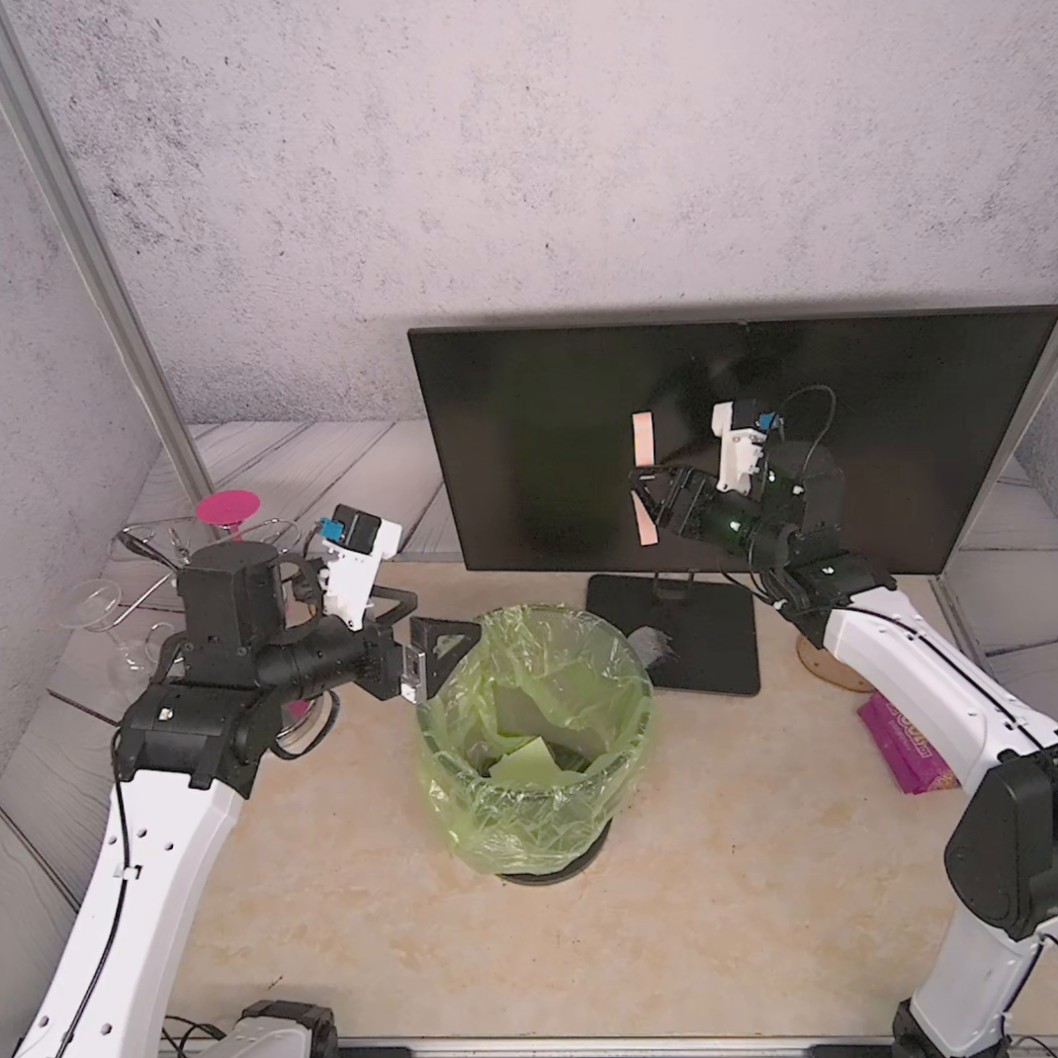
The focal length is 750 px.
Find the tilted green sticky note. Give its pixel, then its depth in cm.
(532, 763), 90.9 cm
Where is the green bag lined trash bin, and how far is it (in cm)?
(530, 738), 91.7 cm
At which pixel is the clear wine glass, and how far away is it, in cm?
(93, 604), 80.3 cm
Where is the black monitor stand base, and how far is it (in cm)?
(708, 627), 112.2 cm
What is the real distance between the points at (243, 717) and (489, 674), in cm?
38.0
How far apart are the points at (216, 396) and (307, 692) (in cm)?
66.3
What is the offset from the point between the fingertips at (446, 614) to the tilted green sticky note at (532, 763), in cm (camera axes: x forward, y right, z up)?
23.5, 7.3, -18.3
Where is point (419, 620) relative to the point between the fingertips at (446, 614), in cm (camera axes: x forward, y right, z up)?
-9.6, -0.8, -0.4
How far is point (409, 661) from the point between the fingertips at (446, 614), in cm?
9.7
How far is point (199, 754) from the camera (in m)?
0.457
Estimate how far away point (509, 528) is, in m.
1.199
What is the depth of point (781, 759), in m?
0.995
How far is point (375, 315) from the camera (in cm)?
96.2
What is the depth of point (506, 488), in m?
1.192
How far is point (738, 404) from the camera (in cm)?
73.0
